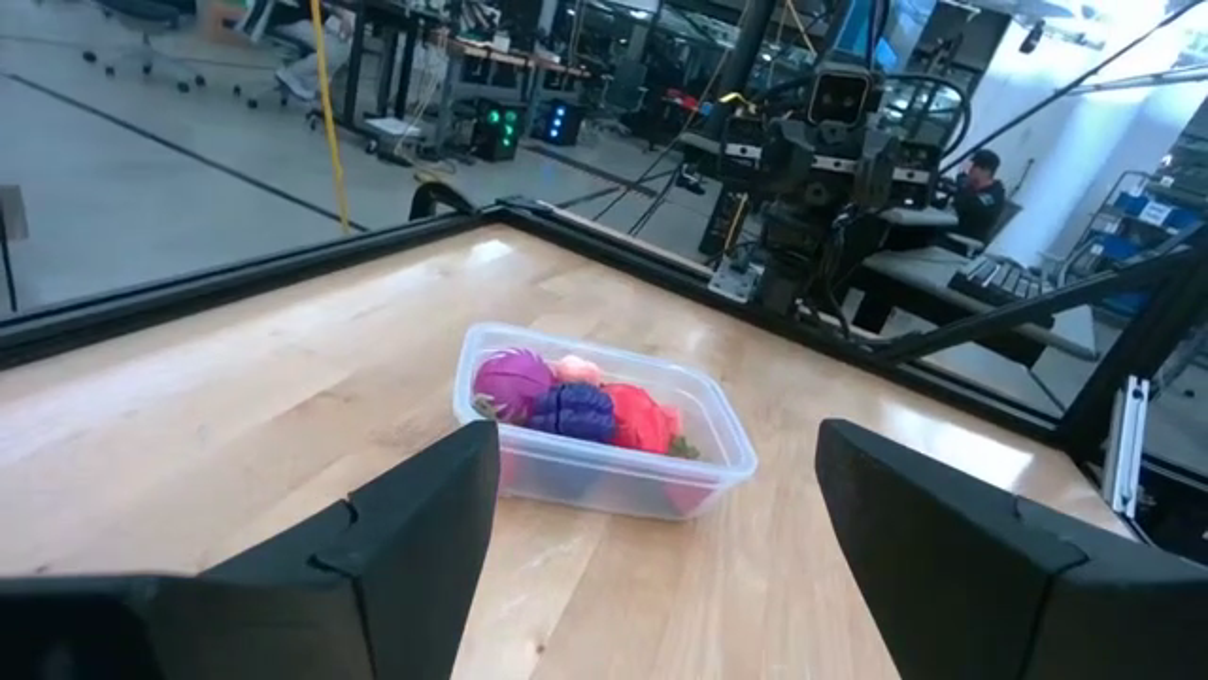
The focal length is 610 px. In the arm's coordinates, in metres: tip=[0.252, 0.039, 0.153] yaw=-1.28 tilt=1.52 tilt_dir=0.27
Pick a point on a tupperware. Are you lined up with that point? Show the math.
Tupperware: pixel (604, 454)
Spot straight below the gripper: below the image
Error right in the image ~ 0.024 m
Error up in the image ~ 0.177 m
Image right, in the arm's axes = (cos(yaw), sin(yaw)) = (cos(-1.28), sin(-1.28)) = (0.287, -0.958)
Image up, in the arm's axes = (-sin(yaw), cos(yaw)) = (0.958, 0.287)
Move = error right * image right + error up * image up = 0.024 * (0.287, -0.958) + 0.177 * (0.958, 0.287) = (0.176, 0.028) m
New position = tip + move = (0.252, 0.039) + (0.176, 0.028) = (0.428, 0.067) m
Length of the move = sqrt(0.176**2 + 0.028**2) = 0.178 m
Lined up (within 0.02 m)? 0.178 >= 0.02, so no
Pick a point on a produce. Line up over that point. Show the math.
Produce: pixel (574, 410)
Spot straight below the gripper: below the image
Error right in the image ~ 0.004 m
Error up in the image ~ 0.206 m
Image right, in the arm's axes = (cos(yaw), sin(yaw)) = (cos(-1.28), sin(-1.28)) = (0.287, -0.958)
Image up, in the arm's axes = (-sin(yaw), cos(yaw)) = (0.958, 0.287)
Move = error right * image right + error up * image up = 0.004 * (0.287, -0.958) + 0.206 * (0.958, 0.287) = (0.198, 0.055) m
New position = tip + move = (0.252, 0.039) + (0.198, 0.055) = (0.450, 0.094) m
Length of the move = sqrt(0.198**2 + 0.055**2) = 0.205 m
Already lined up (within 0.02 m)? 0.205 >= 0.02, so no
